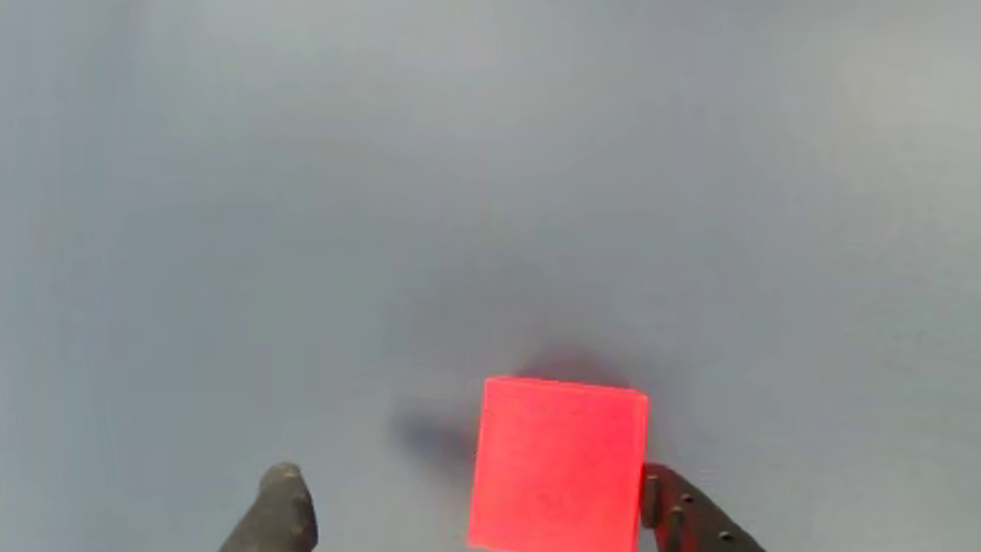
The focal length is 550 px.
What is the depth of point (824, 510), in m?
0.141
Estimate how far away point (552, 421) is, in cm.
11.8
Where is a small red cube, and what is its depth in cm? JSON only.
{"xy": [561, 444], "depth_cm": 11.7}
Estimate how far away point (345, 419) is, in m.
0.148
